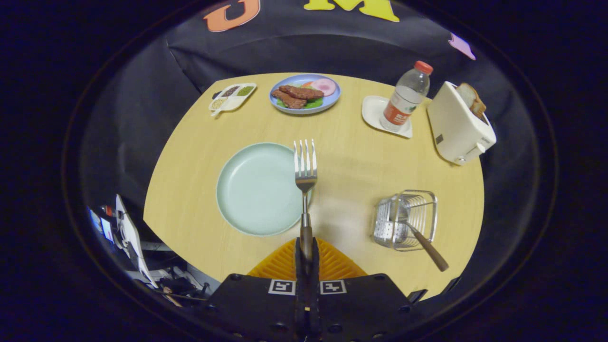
Judging by depth only, is the white square coaster seen at (377, 114) nearer to the viewer than the pale green plate seen at (259, 189)? Return a boolean.
Answer: False
What distance separates the fork seen at (305, 178) from the camera? Answer in cm. Tell me briefly.
Answer: Around 15.7 centimeters.
Okay, the spot at (260, 247) versus the white divided seasoning tray seen at (232, 97): which one's closer to the camera? Answer in a sentence.
Answer: That would be the spot at (260, 247).
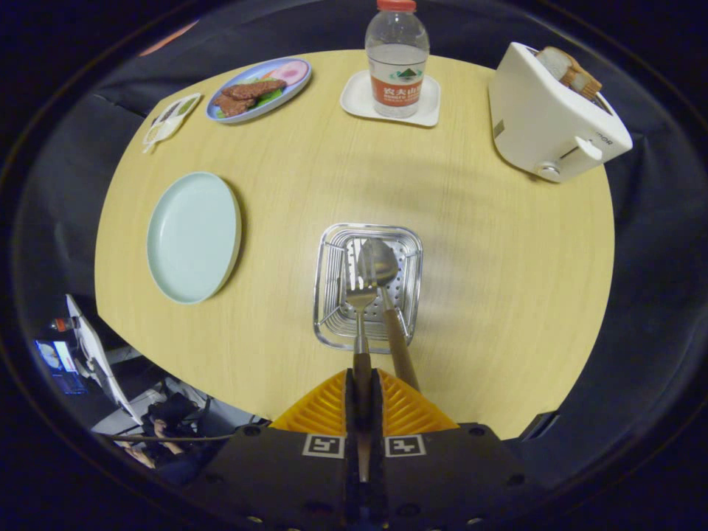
What distance separates the table seen at (477, 310) from the camera? Answer in cm. Tell me briefly.
Answer: Around 24.1 centimeters.
Okay, the spot at (476, 290) versus the spot at (184, 358): which one's closer to the camera? Answer in a sentence.
Answer: That would be the spot at (476, 290).
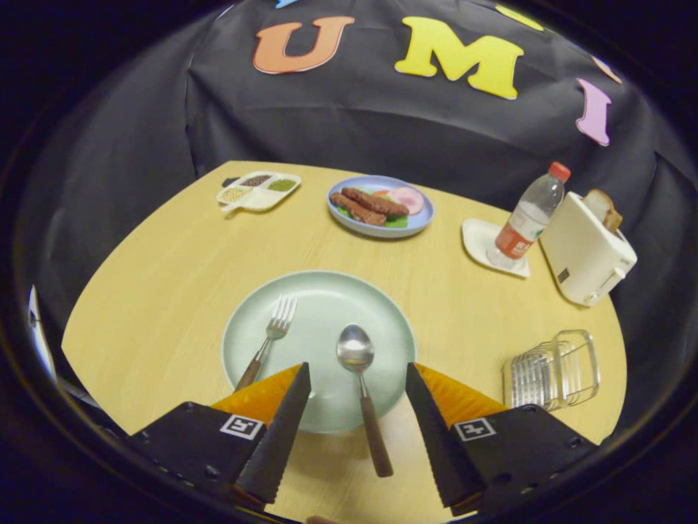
What distance separates the pale green round plate seen at (328, 306) from the camera? Answer in cm. Tell me briefly.
Answer: Around 27.7 centimeters.
Okay, the fork seen at (273, 332) versus the spot at (456, 428): which one's closer to the camera? Answer in a sentence.
Answer: That would be the spot at (456, 428).
